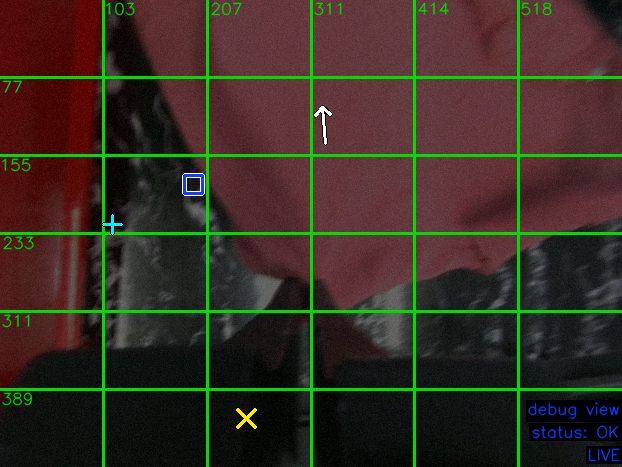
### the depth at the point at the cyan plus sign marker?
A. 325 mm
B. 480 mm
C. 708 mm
A

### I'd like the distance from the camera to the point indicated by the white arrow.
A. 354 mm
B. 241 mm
A

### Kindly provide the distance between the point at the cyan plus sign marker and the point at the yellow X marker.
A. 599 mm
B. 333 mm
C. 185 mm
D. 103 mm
B

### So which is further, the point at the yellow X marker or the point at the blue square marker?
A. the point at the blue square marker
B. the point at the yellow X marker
A

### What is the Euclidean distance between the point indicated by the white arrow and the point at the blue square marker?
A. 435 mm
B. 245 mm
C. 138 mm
C

